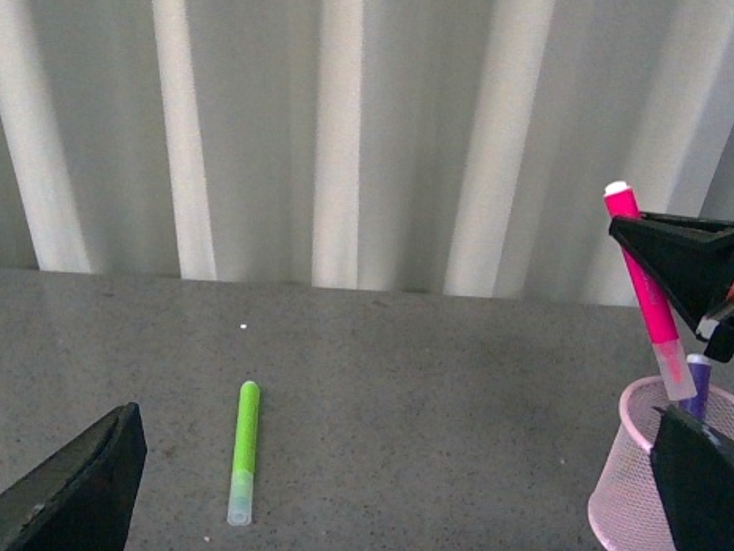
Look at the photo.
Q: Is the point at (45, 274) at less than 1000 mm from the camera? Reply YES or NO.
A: YES
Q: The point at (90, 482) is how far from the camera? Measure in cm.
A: about 7.8 cm
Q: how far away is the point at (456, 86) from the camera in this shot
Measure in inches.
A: about 23.8 in
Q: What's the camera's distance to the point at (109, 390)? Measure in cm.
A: about 51.2 cm
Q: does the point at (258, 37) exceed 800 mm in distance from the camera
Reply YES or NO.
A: NO
